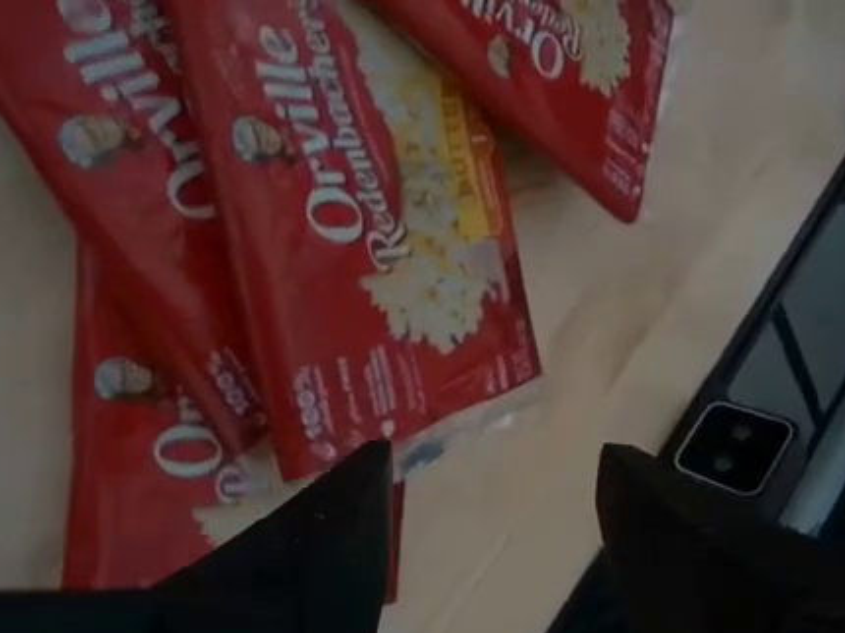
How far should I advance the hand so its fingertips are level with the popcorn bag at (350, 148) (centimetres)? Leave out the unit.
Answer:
7.8
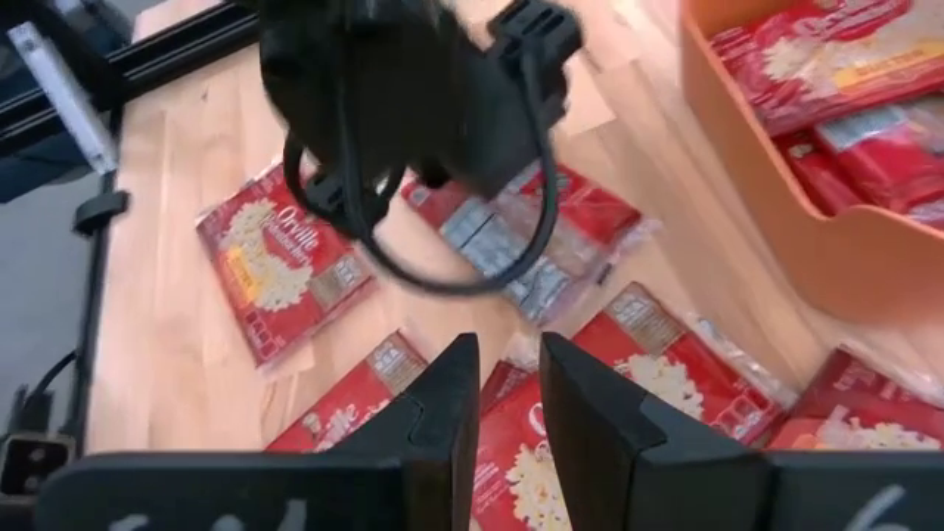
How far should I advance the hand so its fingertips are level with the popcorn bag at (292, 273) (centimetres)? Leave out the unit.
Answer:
24.4
